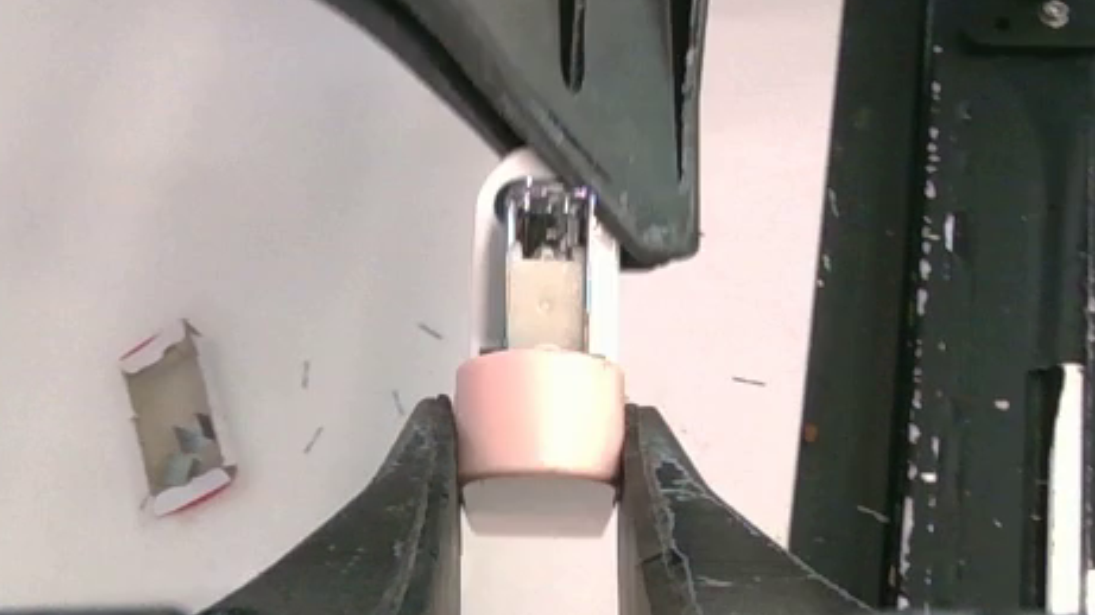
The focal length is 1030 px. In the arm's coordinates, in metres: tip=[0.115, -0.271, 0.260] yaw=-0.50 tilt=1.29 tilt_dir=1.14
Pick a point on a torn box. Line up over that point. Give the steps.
Torn box: pixel (172, 383)
Where the gripper would land: (547, 426)
Gap right in the picture ~ -0.232 m
Gap up in the picture ~ 0.105 m
Picture right, in the arm's axes = (cos(yaw), sin(yaw)) = (cos(-0.50), sin(-0.50)) = (0.878, -0.479)
Picture up, in the arm's axes = (-sin(yaw), cos(yaw)) = (0.479, 0.878)
Move = gap right * picture right + gap up * picture up = -0.232 * (0.878, -0.479) + 0.105 * (0.479, 0.878) = (-0.153, 0.203) m
Target = tip + move = (0.115, -0.271) + (-0.153, 0.203) = (-0.038, -0.068) m
Distance to move = sqrt((-0.153)**2 + 0.203**2) = 0.254 m
Lined up before moving (within 0.02 m)? 0.254 >= 0.02, so no
